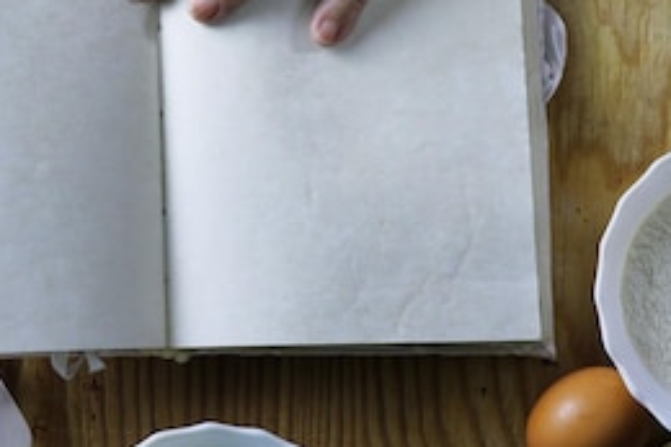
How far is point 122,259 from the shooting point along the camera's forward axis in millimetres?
721

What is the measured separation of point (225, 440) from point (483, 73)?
258 mm

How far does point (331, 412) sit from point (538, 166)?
0.20m

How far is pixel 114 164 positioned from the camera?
0.73m

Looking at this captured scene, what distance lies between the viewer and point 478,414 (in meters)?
0.84

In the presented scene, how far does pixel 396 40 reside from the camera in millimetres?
779

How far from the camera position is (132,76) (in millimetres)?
738

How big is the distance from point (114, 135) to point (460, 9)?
0.72 feet

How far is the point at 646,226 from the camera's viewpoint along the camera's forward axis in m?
0.81

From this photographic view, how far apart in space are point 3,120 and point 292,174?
164 millimetres

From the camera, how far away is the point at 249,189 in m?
0.75

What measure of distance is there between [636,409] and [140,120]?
0.33 meters

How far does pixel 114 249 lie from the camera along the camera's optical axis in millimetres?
718

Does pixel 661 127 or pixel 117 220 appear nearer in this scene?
pixel 117 220

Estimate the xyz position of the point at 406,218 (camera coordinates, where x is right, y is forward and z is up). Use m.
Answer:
(0.04, 0.77, 0.00)

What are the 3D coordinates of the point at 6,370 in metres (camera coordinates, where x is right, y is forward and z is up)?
(-0.20, 0.80, -0.09)

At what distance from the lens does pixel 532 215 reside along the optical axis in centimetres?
79

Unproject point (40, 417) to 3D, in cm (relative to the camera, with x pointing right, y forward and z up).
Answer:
(-18, 80, -12)

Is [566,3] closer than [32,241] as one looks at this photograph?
No

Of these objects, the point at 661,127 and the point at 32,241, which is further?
the point at 661,127

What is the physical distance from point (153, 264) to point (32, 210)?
0.25 feet
